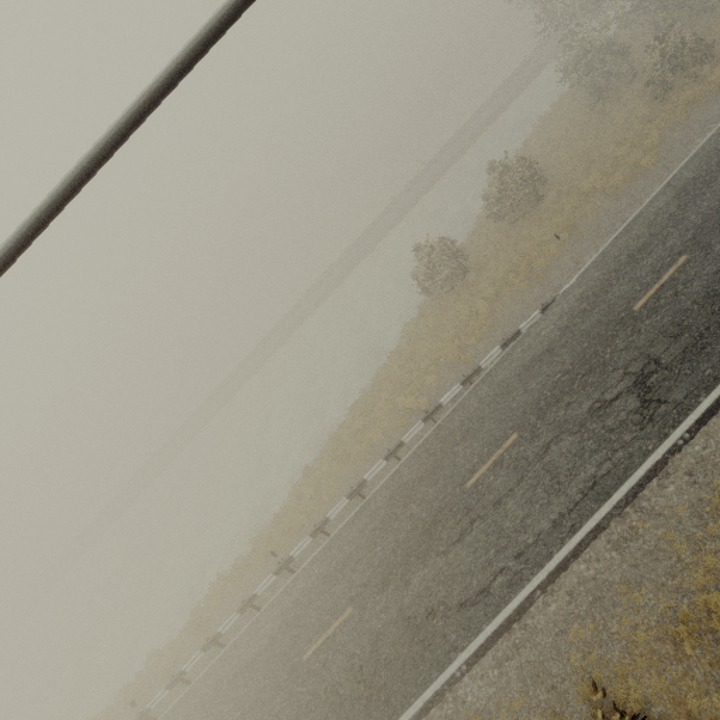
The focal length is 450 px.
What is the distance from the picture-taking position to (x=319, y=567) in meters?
17.0

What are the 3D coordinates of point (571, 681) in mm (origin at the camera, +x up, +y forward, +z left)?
(-6307, 8900, -4194)

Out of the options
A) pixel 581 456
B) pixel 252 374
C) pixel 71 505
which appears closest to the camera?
pixel 581 456

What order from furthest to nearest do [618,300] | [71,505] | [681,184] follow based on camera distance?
[71,505] > [681,184] > [618,300]

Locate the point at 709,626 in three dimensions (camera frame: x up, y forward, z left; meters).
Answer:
(-4.69, 7.74, -6.19)

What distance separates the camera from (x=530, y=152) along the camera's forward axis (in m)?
27.5

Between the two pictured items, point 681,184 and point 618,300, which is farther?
point 681,184

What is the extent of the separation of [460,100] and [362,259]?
3476cm

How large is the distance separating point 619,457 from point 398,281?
76.4ft

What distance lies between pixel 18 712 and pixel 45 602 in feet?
56.0

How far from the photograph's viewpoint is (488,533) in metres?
12.2

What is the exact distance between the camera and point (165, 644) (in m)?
22.1

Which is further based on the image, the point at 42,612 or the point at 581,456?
the point at 42,612

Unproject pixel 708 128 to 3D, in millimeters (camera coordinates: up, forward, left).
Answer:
(8962, 15994, -13481)

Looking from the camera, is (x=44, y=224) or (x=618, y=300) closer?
(x=44, y=224)

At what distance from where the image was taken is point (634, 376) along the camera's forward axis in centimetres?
1161

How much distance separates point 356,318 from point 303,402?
760 cm
